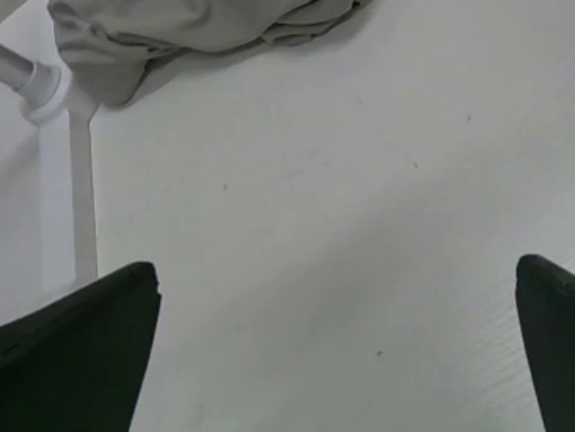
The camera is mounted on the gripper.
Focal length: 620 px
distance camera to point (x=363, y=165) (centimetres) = 33.9
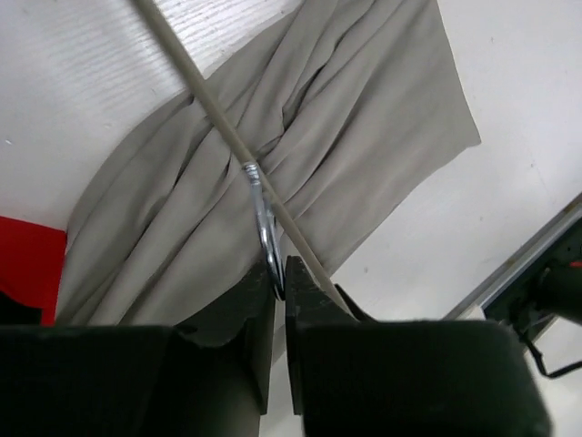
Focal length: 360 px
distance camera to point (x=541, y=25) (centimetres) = 34.6
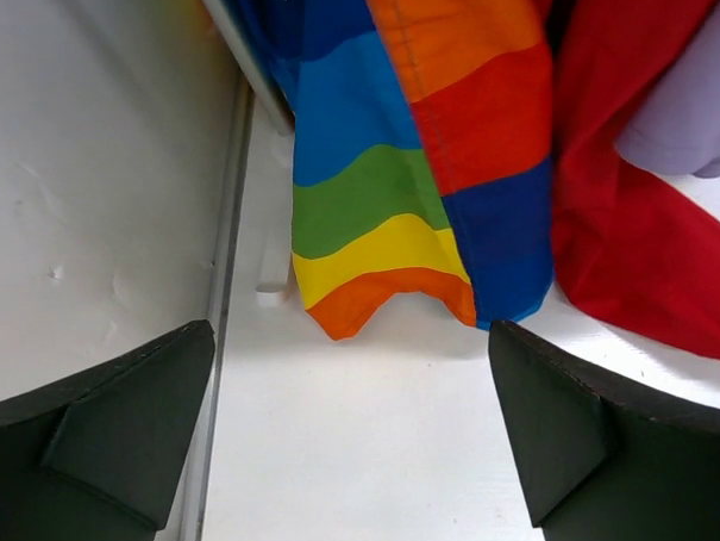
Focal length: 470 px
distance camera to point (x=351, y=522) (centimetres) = 37.5
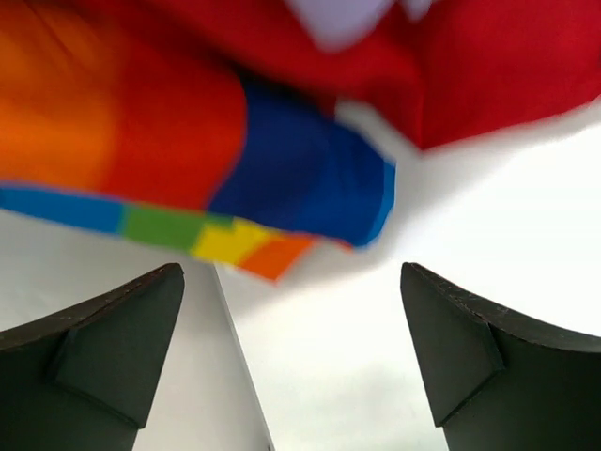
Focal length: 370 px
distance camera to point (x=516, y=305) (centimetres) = 29.1
